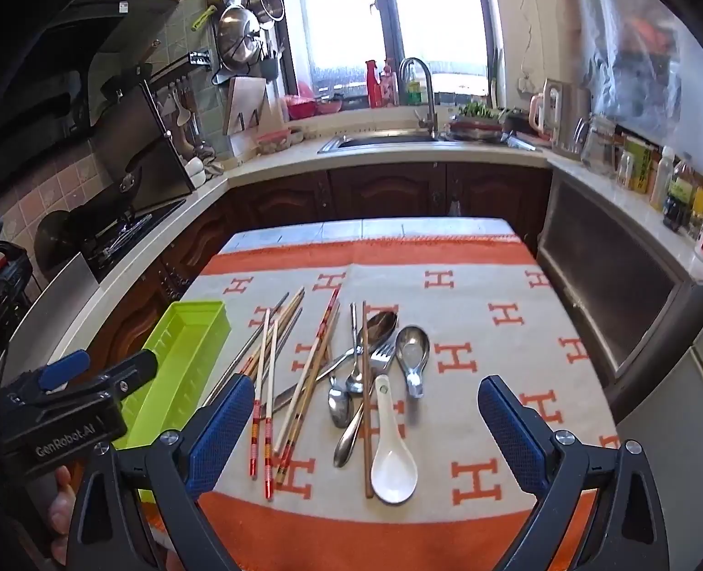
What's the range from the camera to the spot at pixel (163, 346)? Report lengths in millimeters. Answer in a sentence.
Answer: The spot at pixel (163, 346) sits about 366 mm away.
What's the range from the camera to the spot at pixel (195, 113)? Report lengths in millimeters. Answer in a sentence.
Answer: The spot at pixel (195, 113) sits about 852 mm away.
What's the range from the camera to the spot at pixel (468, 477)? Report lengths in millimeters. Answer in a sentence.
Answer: The spot at pixel (468, 477) sits about 198 mm away.
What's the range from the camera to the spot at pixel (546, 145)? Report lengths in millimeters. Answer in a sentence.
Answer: The spot at pixel (546, 145) sits about 837 mm away.
